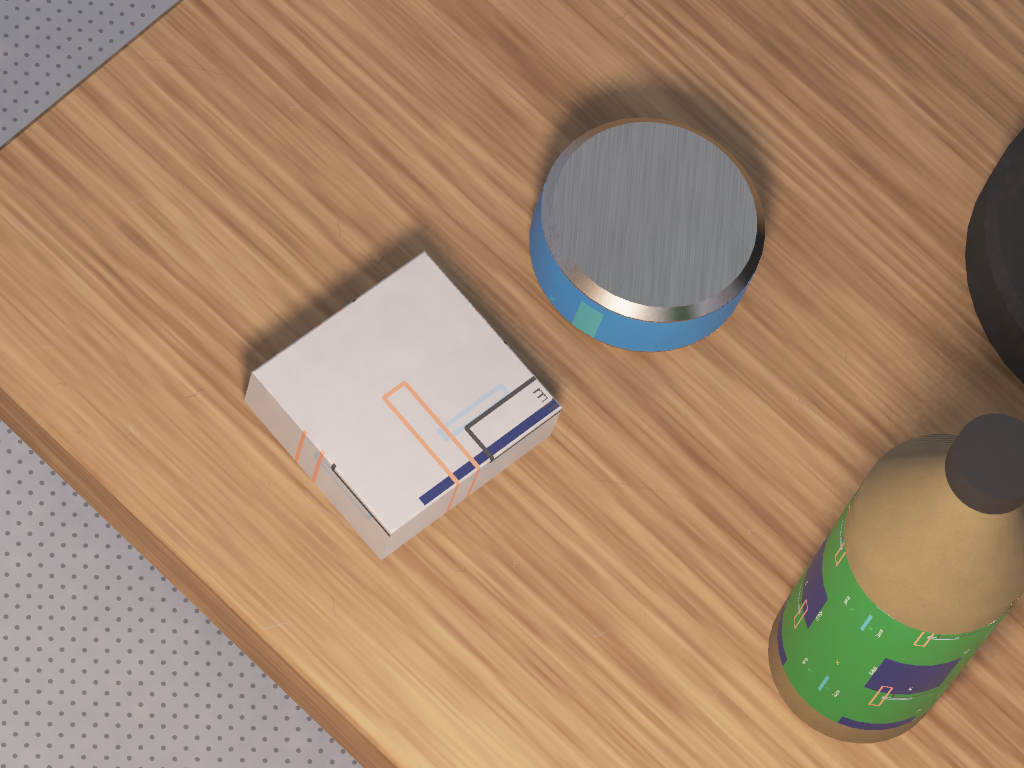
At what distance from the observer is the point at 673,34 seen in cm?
150.1

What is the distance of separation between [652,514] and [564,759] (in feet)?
0.34

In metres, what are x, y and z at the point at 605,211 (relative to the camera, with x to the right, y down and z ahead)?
(0.035, -0.064, 1.423)

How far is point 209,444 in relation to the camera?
1397mm

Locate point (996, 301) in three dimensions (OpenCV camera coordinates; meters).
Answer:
(0.182, -0.031, 1.447)

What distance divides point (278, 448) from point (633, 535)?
0.13 meters

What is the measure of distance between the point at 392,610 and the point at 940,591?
0.22 metres

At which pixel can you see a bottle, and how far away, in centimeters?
(905, 583), 127.0 centimeters

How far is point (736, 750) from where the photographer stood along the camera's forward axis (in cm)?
138.2

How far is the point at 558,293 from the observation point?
1.43 m

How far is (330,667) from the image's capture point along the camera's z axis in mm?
1369

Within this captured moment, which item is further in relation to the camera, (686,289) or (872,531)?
(686,289)

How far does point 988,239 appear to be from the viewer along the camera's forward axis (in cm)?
145.0

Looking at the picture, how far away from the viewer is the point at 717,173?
143.8 cm

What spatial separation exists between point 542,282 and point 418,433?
90mm

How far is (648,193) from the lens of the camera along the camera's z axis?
1.43 meters

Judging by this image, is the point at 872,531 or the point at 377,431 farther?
the point at 377,431

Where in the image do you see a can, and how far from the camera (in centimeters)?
[646,234], 142.2 centimeters
